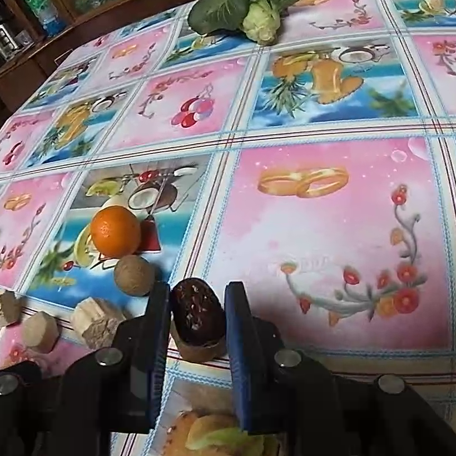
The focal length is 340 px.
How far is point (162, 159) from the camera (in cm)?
26.1
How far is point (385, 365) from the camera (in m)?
0.113
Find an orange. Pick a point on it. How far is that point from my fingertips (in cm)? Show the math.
Where the fingertips would meet: at (197, 301), depth: about 12.9 cm
Orange: at (113, 225), depth: about 19.4 cm
Forward = object depth - fingertip depth = 19.4 - 12.9 = 6.5 cm
Right of the fingertips: about -4.8 cm
Down from the fingertips: about -2.6 cm
Distance = sqrt(forward^2 + right^2 + down^2) = sqrt(6.5^2 + (-4.8)^2 + (-2.6)^2) = 8.5 cm
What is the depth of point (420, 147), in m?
0.169
